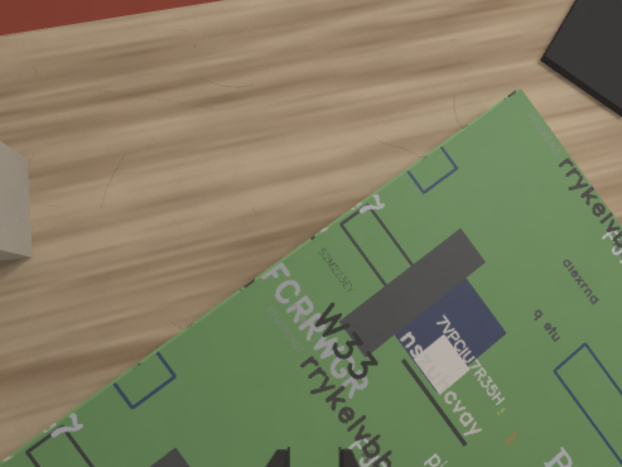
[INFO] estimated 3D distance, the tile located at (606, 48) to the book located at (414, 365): 166 millimeters
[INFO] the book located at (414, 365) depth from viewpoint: 201 millimeters
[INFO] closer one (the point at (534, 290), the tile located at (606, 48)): The point at (534, 290)
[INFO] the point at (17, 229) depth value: 197 millimeters
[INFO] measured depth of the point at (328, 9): 235 millimeters
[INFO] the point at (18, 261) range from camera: 208 millimeters
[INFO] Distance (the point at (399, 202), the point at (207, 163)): 76 millimeters
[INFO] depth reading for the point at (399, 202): 208 millimeters
